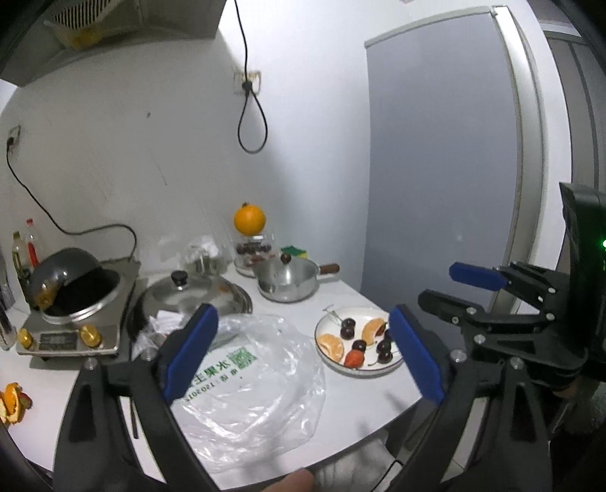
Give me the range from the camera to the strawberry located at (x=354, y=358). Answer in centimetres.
34.3 cm
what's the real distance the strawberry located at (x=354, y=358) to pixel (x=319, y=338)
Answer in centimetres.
8.0 cm
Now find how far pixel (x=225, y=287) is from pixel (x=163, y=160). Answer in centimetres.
45.8 cm
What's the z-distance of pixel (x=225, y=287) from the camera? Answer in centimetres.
54.0 cm
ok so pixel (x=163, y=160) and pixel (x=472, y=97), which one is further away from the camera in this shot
Pixel (x=163, y=160)
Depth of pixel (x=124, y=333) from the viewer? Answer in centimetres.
39.1 cm
